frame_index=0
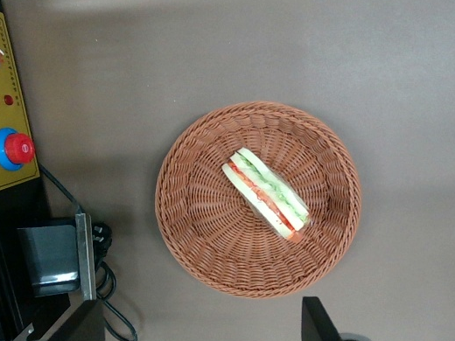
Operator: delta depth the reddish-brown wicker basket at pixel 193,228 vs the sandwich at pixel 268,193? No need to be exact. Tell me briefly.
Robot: 10 centimeters behind.
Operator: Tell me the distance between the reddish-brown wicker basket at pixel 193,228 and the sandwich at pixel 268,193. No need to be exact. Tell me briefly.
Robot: About 16 centimeters.
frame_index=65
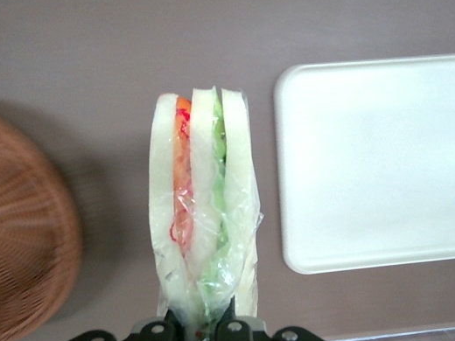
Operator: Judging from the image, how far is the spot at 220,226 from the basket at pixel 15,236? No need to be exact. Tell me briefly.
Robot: Somewhere around 40 centimeters.
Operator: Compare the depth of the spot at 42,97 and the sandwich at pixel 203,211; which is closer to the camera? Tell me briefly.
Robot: That's the sandwich at pixel 203,211.
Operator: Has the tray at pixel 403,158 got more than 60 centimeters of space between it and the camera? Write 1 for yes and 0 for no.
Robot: 0
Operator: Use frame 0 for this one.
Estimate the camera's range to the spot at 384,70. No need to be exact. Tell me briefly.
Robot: Somewhere near 48 centimeters.
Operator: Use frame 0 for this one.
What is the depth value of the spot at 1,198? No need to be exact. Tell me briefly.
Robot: The camera is 46 centimeters from the spot at 1,198.
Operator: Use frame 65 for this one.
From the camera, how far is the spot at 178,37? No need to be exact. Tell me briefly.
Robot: Its depth is about 40 centimeters.
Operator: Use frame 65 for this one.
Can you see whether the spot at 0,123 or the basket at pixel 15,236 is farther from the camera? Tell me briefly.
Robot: That's the basket at pixel 15,236.
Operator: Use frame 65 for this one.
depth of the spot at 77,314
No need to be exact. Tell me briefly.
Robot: Its depth is about 46 centimeters.
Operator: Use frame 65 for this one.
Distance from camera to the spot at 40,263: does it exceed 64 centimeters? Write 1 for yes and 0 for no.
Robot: 0
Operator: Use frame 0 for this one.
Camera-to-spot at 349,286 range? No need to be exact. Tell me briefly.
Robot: 55 centimeters from the camera.
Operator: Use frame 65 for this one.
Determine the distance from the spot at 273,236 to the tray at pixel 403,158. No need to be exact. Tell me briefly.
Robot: They're about 20 centimeters apart.
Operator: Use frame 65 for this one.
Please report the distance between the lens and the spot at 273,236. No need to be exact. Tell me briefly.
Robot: Its depth is about 45 centimeters.
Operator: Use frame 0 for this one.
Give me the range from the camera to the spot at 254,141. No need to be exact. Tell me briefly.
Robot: The spot at 254,141 sits about 50 centimeters away.
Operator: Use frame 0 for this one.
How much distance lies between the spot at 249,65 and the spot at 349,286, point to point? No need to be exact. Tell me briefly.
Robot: The distance is about 40 centimeters.
